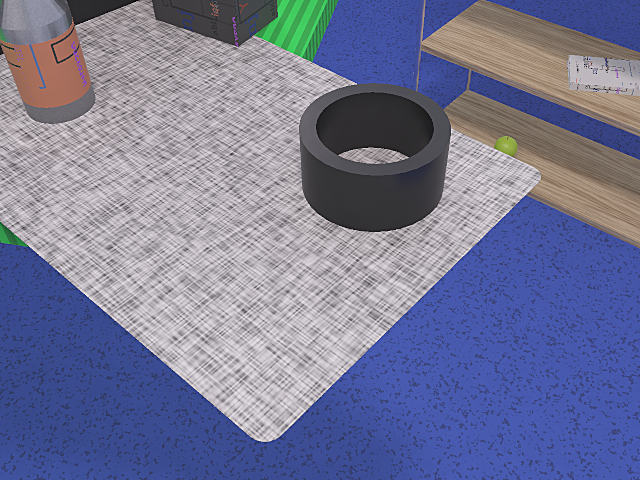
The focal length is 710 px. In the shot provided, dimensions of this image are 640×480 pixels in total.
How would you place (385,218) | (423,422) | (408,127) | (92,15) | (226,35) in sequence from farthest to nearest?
(423,422) > (92,15) > (226,35) > (408,127) > (385,218)

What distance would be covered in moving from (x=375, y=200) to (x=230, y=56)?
9.60 inches

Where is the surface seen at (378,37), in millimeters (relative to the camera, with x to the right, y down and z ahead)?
(200, -691, 2432)

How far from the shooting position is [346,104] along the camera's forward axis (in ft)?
1.604

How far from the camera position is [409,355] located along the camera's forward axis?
4.996ft

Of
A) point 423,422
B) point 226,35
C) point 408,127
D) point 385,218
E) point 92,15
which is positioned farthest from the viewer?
point 423,422

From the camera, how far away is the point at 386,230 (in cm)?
46.0

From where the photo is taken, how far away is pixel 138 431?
1.412m

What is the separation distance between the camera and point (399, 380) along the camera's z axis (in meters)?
1.480

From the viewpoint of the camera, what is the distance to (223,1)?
597mm

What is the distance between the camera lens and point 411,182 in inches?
17.18

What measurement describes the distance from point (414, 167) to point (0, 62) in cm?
39.5

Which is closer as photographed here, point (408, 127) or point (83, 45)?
point (408, 127)

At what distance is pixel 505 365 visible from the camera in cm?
150.0

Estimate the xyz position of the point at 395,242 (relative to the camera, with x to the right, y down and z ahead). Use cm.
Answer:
(4.8, 0.2, 45.4)

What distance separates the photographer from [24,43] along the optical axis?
50.0cm

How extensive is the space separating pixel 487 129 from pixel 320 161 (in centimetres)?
169.0

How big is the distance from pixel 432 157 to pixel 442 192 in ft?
0.166

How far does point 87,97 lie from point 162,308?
0.221m

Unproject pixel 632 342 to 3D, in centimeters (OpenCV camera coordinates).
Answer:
(67.2, 22.1, 153.3)

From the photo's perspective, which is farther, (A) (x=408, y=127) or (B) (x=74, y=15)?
(B) (x=74, y=15)

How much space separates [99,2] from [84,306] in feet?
3.608

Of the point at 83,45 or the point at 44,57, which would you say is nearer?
the point at 44,57
